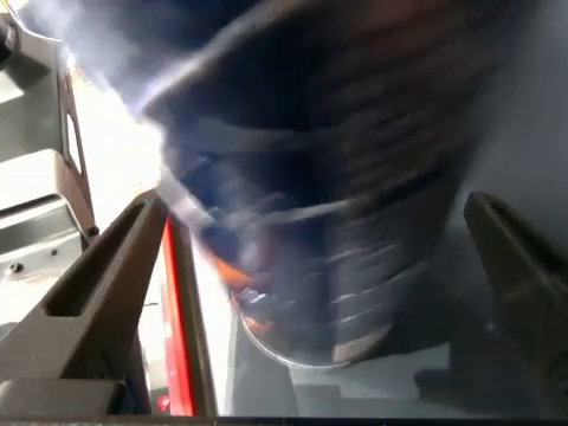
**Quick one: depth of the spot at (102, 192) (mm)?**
373 mm

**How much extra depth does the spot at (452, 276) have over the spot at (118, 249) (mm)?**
79 mm

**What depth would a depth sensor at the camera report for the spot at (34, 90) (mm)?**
386 mm

